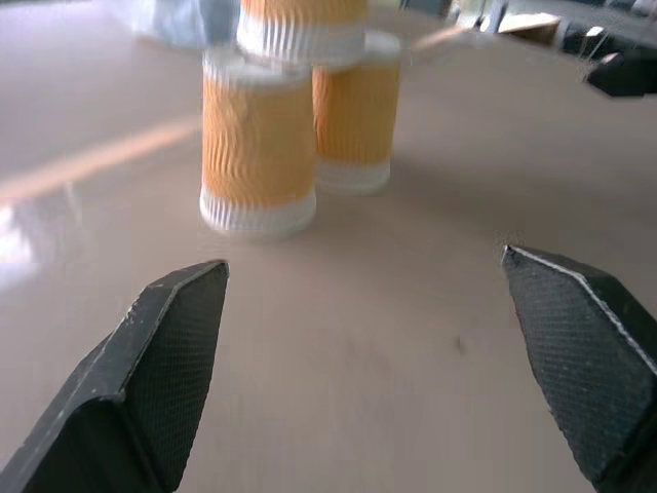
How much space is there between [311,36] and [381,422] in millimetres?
190

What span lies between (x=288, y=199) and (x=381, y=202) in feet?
0.244

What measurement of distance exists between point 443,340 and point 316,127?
6.17 inches

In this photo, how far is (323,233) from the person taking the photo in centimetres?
25.5

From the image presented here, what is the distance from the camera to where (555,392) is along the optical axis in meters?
0.079

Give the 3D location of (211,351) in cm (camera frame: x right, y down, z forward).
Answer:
(-2.4, 2.1, 8.3)

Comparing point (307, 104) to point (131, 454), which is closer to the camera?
point (131, 454)

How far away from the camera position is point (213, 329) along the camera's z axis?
0.085 metres

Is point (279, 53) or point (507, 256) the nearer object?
point (507, 256)

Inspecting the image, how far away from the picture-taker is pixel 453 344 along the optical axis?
20.2 centimetres

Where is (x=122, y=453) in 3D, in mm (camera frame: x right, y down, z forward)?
(-32, 31, 61)

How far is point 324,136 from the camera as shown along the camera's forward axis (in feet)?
0.877

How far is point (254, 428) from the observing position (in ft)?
0.525

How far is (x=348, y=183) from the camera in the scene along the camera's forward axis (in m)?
0.282

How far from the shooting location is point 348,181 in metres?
0.282

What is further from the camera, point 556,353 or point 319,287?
point 319,287

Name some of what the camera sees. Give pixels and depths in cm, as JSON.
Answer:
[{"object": "cups", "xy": [258, 144], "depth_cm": 21.1}]

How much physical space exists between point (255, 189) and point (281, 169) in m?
0.019
